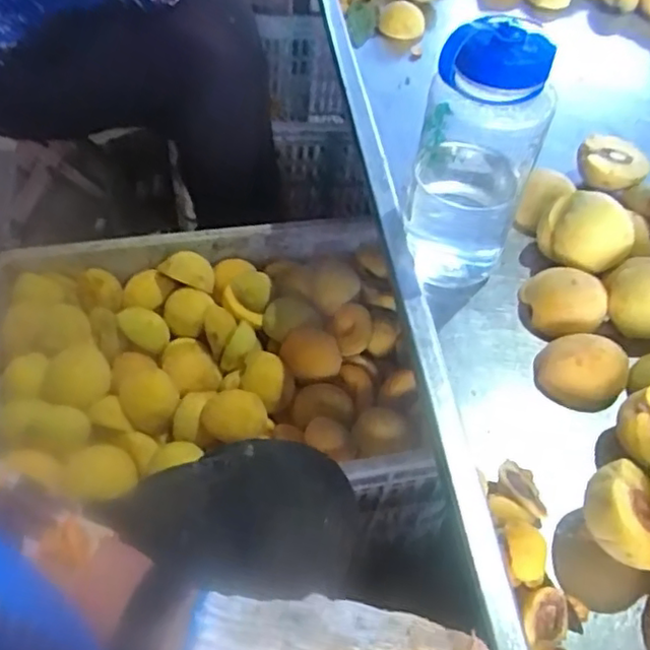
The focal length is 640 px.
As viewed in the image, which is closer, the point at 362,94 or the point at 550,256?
the point at 550,256

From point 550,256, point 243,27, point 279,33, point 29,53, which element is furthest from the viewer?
point 279,33

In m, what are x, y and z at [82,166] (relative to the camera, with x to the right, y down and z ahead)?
(-0.459, -0.298, 1.210)

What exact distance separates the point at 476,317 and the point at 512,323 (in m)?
0.031

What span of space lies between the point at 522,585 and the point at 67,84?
883mm

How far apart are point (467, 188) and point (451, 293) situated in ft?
0.303

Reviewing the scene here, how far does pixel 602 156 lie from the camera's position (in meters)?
0.685

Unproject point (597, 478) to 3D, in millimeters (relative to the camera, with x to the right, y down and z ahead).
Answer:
(178, 102, 427)

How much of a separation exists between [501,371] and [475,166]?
7.28 inches

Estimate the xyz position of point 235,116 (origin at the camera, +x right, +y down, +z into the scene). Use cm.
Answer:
(-12.9, -29.3, 92.4)

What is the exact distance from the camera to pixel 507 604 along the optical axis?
369 mm

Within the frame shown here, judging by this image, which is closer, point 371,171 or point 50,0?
point 371,171

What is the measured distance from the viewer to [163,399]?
66.0cm

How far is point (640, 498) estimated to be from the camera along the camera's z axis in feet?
1.388

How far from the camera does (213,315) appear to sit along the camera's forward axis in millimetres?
762

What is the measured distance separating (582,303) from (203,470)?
33.7 cm

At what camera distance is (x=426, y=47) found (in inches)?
34.71

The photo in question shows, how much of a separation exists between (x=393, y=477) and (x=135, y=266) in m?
0.415

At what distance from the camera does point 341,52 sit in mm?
773

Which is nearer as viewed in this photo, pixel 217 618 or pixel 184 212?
pixel 217 618

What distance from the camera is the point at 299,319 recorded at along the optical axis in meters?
0.752

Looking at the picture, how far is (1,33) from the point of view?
86.7cm

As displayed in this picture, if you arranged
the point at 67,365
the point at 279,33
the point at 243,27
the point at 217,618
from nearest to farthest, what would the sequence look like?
the point at 217,618 → the point at 67,365 → the point at 243,27 → the point at 279,33
